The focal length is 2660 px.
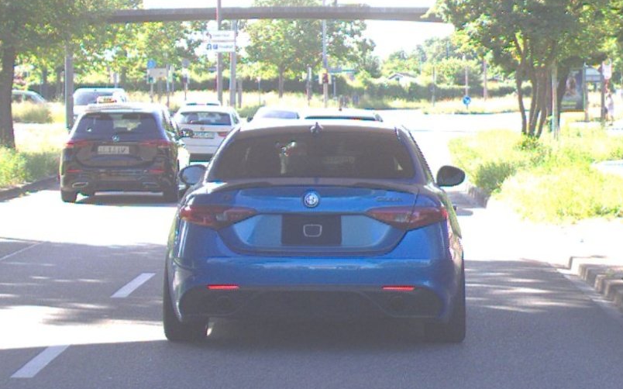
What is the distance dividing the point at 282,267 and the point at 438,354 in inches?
59.0

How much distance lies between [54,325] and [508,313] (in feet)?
11.0

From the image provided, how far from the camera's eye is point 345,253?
1542 cm

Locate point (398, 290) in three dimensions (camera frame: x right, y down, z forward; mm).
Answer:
(503, 550, 15318)

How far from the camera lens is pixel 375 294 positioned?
15.3m

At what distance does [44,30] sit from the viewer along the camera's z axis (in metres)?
54.5

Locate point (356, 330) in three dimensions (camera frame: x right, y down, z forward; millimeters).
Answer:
(263, 799, 15707)

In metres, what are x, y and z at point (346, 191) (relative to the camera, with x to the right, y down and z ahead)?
(0.21, -0.02, 15.46)

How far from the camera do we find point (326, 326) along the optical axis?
50.7 feet

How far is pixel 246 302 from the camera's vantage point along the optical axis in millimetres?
15395

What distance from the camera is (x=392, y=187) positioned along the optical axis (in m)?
15.6

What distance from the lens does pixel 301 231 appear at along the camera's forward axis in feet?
50.6

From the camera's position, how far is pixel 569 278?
23166 millimetres

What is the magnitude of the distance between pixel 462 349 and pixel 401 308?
2.67ft

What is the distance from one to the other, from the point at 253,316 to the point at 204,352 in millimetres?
870

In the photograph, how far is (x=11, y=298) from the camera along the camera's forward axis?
2021 cm
